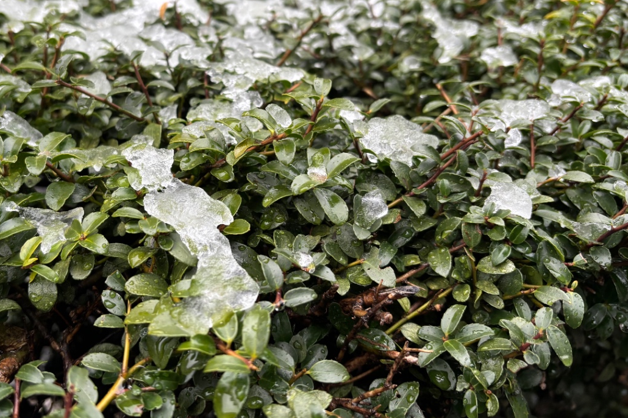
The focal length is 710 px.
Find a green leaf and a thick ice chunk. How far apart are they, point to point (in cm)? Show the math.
Green leaf: at (230, 395), depth ≈ 32.2 cm
Thick ice chunk: at (209, 251), depth ≈ 37.1 cm
Difference across the image ≈ 5.9 cm
Depth difference = 37.1 − 32.2 = 4.9 cm
Straight-line distance = √(difference across the image² + depth difference²) = √(5.9² + 4.9²) = 7.7 cm
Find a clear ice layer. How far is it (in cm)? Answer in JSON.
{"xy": [396, 139], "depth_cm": 45.7}
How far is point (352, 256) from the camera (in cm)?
40.9
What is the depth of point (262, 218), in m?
0.415
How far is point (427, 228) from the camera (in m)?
0.434
